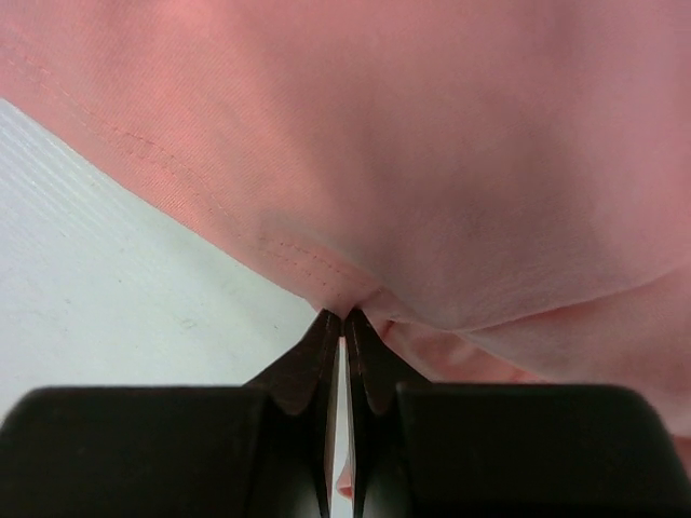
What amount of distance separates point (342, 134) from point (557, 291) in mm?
88

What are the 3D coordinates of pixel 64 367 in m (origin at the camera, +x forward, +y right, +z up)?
(0.193, -0.128, -0.051)

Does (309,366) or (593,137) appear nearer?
(309,366)

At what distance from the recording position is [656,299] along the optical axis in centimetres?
14.6

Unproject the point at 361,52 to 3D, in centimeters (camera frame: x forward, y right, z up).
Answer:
(10.6, 0.5, 5.2)

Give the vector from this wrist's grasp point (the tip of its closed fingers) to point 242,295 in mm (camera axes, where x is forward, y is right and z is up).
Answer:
(11, -37, 7)

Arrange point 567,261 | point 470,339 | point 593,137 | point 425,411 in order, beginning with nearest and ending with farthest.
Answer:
point 425,411, point 593,137, point 567,261, point 470,339

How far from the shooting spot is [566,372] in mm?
164

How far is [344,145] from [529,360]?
10.9 centimetres

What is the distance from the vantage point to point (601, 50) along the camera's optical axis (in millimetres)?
104

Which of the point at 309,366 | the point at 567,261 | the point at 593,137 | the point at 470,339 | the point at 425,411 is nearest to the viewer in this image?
the point at 425,411

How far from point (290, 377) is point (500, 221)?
8.4cm

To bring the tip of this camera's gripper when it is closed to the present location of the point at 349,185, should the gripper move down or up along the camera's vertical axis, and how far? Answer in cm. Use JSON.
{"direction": "up", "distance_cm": 4.2}

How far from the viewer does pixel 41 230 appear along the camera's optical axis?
0.483 feet

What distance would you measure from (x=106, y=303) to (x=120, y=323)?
0.01m

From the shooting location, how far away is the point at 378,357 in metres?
0.10

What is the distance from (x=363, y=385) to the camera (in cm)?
7.9

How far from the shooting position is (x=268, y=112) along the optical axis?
0.381ft

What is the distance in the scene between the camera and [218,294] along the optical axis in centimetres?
16.0

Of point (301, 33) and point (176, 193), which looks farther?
point (176, 193)

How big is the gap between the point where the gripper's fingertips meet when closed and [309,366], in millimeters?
57

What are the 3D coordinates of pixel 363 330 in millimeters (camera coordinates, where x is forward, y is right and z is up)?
(115, 6, -20)

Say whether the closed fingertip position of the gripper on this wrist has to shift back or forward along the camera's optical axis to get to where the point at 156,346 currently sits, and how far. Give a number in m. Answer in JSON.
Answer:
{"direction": "forward", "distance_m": 0.032}

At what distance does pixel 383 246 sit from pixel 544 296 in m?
0.06

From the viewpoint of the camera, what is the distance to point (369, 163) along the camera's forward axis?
12.3 cm

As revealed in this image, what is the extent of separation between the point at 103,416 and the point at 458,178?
0.369 feet
